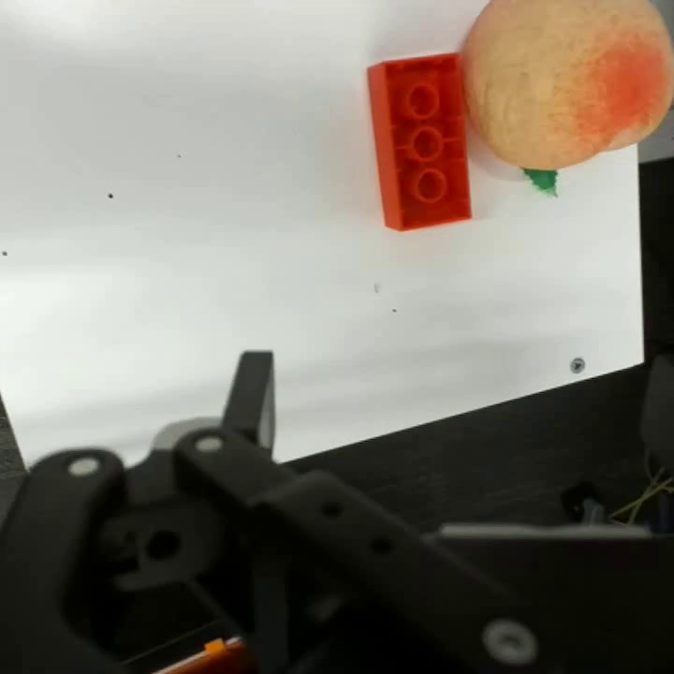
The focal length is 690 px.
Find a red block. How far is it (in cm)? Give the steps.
Location: (425, 141)
Edges: (412, 58), (432, 226)
Size in the image = √((432 − 412)² + (226 − 58)²) = 169 px
True size ≈ 6.5 cm
Distance from the camera = focal length × true size / size in the image = 690 × 6.5 / 169 = 26.5 cm
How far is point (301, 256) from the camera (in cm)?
29.1
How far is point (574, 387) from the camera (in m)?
1.302
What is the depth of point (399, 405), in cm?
32.4
